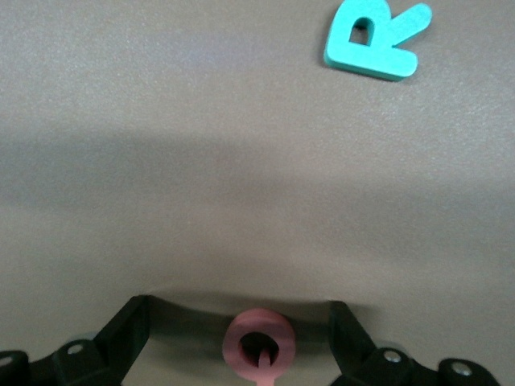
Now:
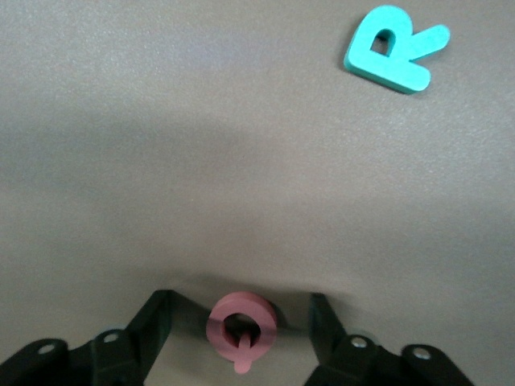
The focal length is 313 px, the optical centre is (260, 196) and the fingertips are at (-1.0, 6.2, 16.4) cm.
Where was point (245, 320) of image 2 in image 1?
[261, 338]
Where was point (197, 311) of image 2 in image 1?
[212, 333]
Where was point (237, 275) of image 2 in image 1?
[247, 291]
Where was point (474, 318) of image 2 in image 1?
[503, 307]
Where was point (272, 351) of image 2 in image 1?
[294, 366]
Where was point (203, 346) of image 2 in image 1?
[222, 369]
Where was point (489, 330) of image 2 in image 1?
out of view
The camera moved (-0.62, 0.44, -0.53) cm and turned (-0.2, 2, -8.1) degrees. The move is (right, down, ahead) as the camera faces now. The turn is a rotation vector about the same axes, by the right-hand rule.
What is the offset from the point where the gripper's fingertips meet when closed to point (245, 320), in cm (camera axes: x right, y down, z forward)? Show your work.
Match in image 1: (261, 338)
Lens distortion: small
Without the rotation = (261, 338) rotated by (0.2, -2, 8.1) degrees = (230, 335)
Parallax in x = 230 - 245 = -15 px
Pixels from centre = 230 - 260 = -30 px
Depth = (focal length * move right - pixels from centre * move ahead) / parallax = (313 * (-0.62) - (-30) * (-0.53)) / (-15) = (-194.06 - 15.9) / (-15) = -209.96 / (-15) = 14.0 cm
Right of the camera = (x - centre x) * depth / focal length = (245 - 260) * 14.0 / 313 = -0.7 cm
Down from the camera = (y - centre y) * depth / focal length = (320 - 196) * 14.0 / 313 = 5.5 cm
From the fingertips = (right, down, depth) - fingertips = (-0.7, 5.5, 14.0) - (-1.0, 6.2, 16.4) = (0.3, -0.7, -2.4) cm
Would closing now pinch that exact spot? yes
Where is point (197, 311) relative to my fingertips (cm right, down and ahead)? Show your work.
Match in image 1: (212, 333)
Lens distortion: small
Without the rotation = (212, 333) rotated by (0.2, -2, 8.1) degrees = (182, 324)
Parallax in x = 182 - 197 = -15 px
Pixels from centre = 182 - 260 = -78 px
Depth = (focal length * move right - pixels from centre * move ahead) / parallax = (313 * (-0.62) - (-78) * (-0.53)) / (-15) = (-194.06 - 41.34) / (-15) = -235.4 / (-15) = 15.7 cm
Right of the camera = (x - centre x) * depth / focal length = (197 - 260) * 15.7 / 313 = -3.2 cm
Down from the camera = (y - centre y) * depth / focal length = (311 - 196) * 15.7 / 313 = 5.8 cm
From the fingertips = (right, down, depth) - fingertips = (-3.2, 5.8, 15.7) - (-1.0, 6.2, 16.4) = (-2.2, -0.4, -0.7) cm
Would closing now pinch that exact spot? maybe
